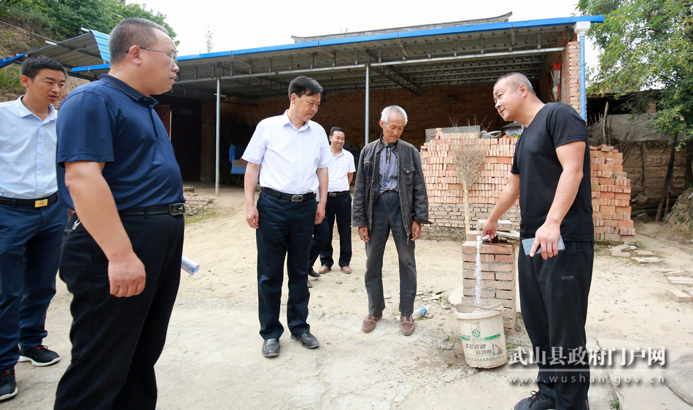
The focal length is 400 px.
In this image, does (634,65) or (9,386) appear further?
(634,65)

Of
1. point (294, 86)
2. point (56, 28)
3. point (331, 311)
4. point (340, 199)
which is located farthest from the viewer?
point (56, 28)

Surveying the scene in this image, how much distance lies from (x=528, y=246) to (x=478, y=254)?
3.28 ft

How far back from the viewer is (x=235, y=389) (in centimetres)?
260

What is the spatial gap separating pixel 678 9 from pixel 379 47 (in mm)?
6309

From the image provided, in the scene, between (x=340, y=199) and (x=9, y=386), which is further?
(x=340, y=199)

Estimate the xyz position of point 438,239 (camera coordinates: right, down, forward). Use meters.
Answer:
(1.95, 0.73, 8.42)

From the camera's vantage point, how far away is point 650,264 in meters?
6.48

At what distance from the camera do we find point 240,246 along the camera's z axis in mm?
7891

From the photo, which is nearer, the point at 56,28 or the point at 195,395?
the point at 195,395

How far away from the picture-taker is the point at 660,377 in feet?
8.84

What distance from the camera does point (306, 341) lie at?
320cm

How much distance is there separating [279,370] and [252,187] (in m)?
1.40

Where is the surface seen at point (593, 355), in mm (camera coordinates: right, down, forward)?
(1854, 1131, 2986)

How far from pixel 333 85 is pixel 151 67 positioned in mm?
13679

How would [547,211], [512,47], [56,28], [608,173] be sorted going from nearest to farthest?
[547,211], [608,173], [512,47], [56,28]

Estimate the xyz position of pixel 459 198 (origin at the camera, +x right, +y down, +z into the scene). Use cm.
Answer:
(237, -14, 831)

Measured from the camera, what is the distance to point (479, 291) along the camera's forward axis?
3.35 m

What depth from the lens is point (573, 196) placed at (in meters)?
1.99

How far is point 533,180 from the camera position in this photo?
86.4 inches

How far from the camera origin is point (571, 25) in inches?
316

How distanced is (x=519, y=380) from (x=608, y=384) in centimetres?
55

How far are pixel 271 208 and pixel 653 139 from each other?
41.1 feet
